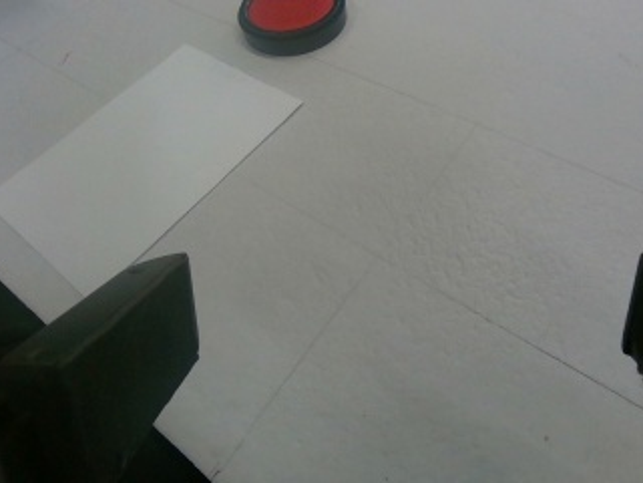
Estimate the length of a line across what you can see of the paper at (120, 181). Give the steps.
Physical size: about 14.6 cm
Edges: (37, 246), (254, 80)
Size in the image = sqrt((254 - 37)^2 + (246 - 80)^2) = 273 px
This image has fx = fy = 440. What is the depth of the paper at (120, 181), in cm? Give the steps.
Distance = focal length * physical size / size in the image = 440 * 14.6 / 273 = 23.5 cm
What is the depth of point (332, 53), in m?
0.268
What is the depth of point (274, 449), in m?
0.161
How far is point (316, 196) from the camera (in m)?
0.216
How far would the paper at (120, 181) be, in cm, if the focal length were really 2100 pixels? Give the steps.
Distance = focal length * physical size / size in the image = 2100 * 14.6 / 273 = 112.3 cm
